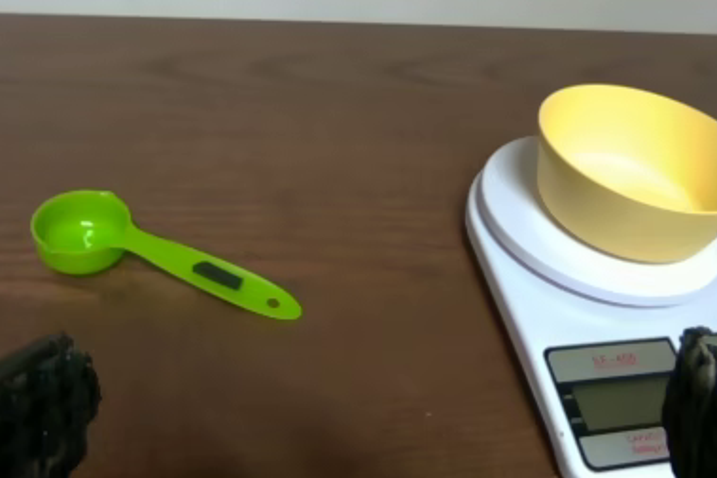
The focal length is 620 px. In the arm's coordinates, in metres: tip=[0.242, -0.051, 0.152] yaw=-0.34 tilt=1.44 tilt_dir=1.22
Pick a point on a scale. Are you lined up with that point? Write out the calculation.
Scale: pixel (594, 316)
Spot straight below the gripper: below the picture
Gap right in the picture: about 0.118 m
Gap up in the picture: about 0.146 m
Picture right, in the arm's axes = (cos(yaw), sin(yaw)) = (cos(-0.34), sin(-0.34)) = (0.943, -0.333)
Picture up, in the arm's axes = (-sin(yaw), cos(yaw)) = (0.333, 0.943)
Move = gap right * picture right + gap up * picture up = 0.118 * (0.943, -0.333) + 0.146 * (0.333, 0.943) = (0.160, 0.098) m
Target = tip + move = (0.242, -0.051) + (0.160, 0.098) = (0.402, 0.047) m
Length of the move = sqrt(0.160^2 + 0.098^2) = 0.188 m
Lined up (within 0.02 m)? 0.188 >= 0.02, so no
